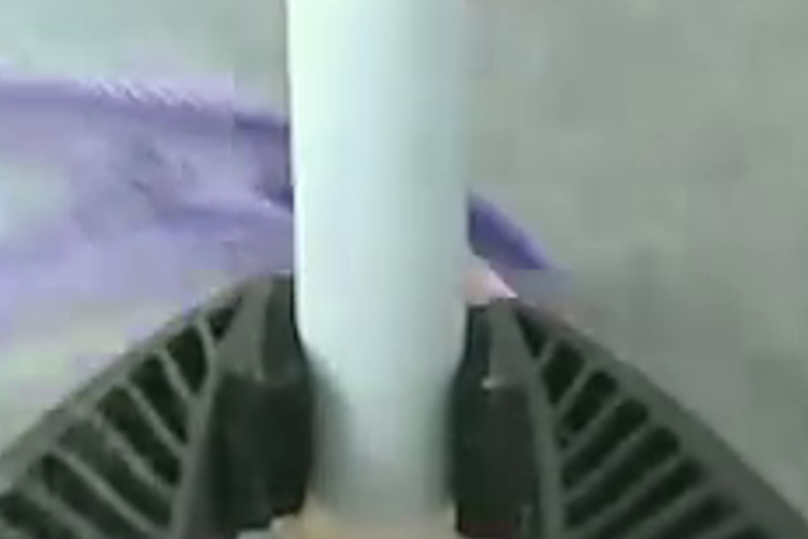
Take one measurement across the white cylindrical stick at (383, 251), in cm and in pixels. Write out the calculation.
True size ≈ 1.3 cm
Endpoints: (298, 252), (466, 251)
Size in pixels = √((466 - 298)² + (252 - 251)²) = 168 px
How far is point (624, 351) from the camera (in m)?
0.355
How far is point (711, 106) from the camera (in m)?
0.392
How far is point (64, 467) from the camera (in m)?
0.106
